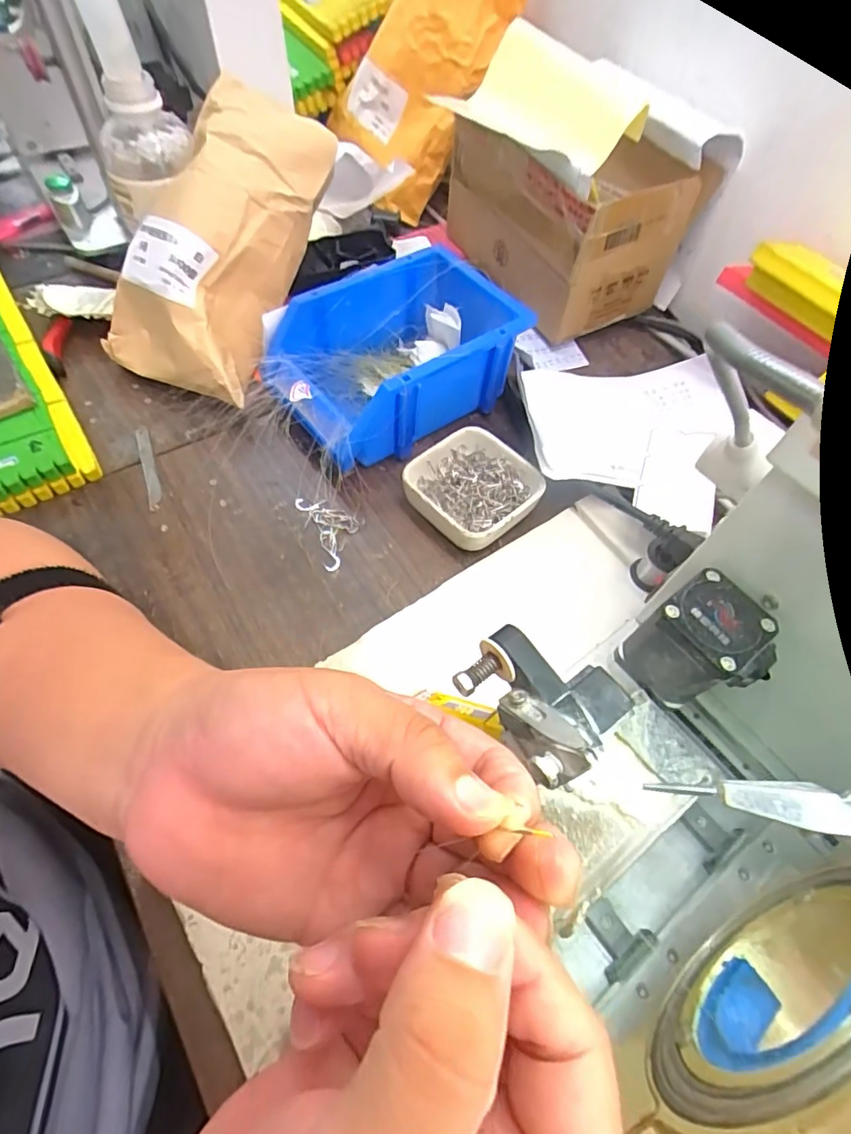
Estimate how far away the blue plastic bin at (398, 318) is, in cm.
42.0
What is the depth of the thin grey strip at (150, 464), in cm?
40.0
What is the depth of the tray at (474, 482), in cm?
38.9
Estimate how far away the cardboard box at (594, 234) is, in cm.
49.6
